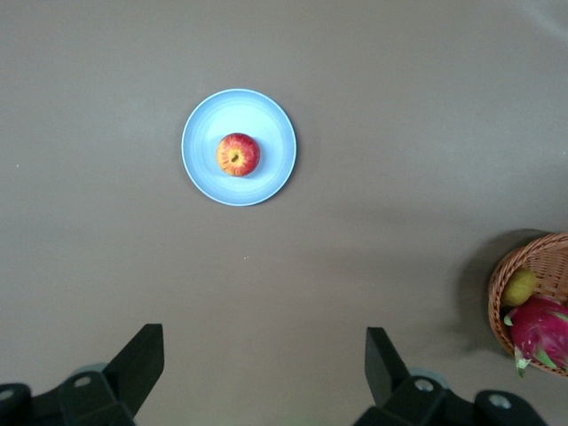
The gap from the gripper tips to the small red-and-yellow apple is around 17 inches.
